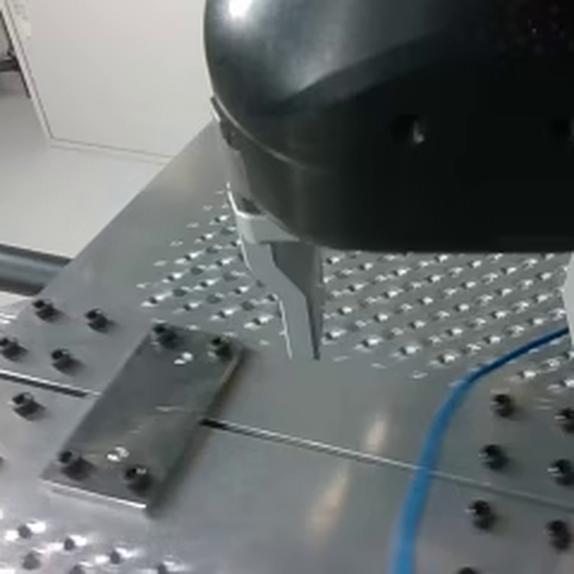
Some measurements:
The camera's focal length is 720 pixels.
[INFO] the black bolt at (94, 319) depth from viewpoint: 374 millimeters
